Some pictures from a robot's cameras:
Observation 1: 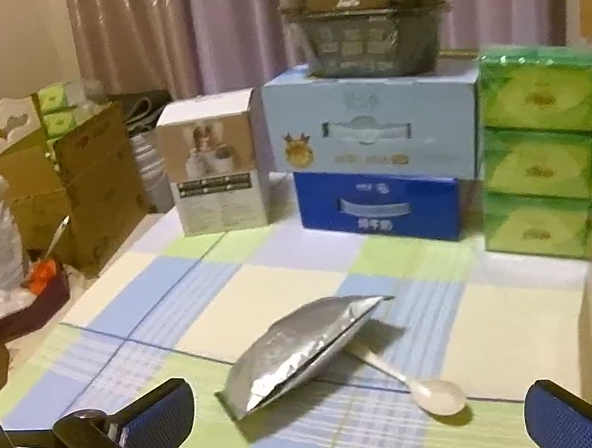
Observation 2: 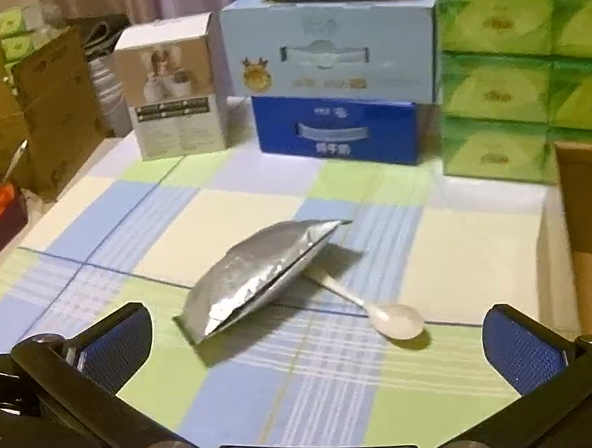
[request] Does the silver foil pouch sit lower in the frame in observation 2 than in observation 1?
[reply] no
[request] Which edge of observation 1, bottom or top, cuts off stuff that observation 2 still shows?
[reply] bottom
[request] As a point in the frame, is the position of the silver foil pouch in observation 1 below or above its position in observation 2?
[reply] below
